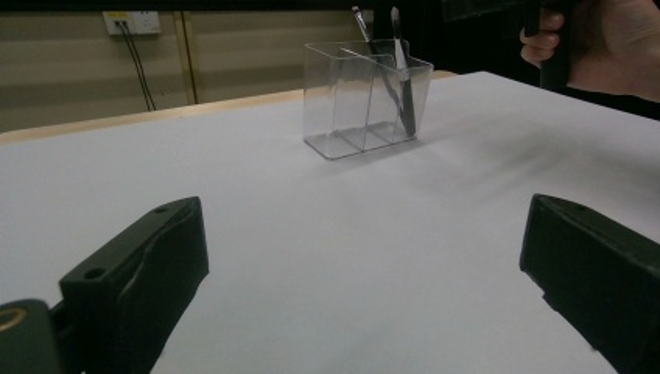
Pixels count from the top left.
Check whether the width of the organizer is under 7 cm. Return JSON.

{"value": false}

